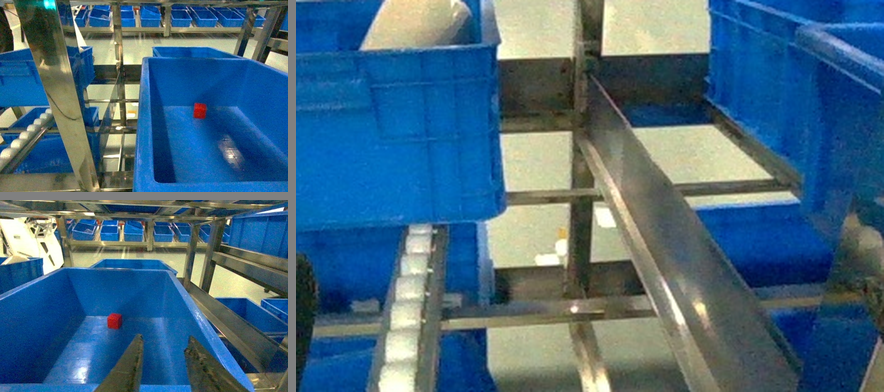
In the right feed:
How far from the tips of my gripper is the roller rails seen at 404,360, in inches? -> 15.5 inches.
